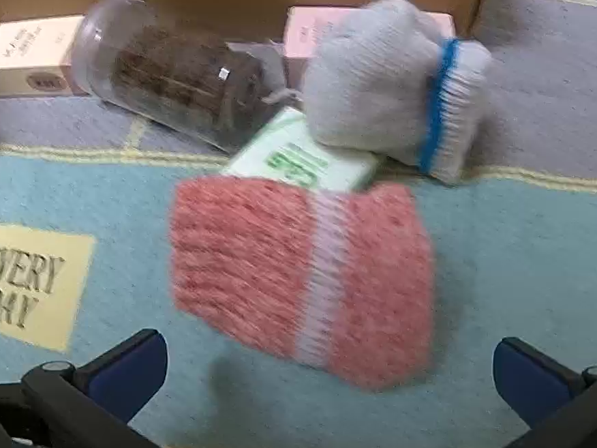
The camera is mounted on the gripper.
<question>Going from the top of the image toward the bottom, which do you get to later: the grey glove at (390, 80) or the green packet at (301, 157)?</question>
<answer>the green packet</answer>
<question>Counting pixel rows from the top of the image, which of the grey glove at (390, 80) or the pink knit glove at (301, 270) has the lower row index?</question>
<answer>the grey glove</answer>
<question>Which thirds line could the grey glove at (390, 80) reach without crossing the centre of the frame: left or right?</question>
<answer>right</answer>
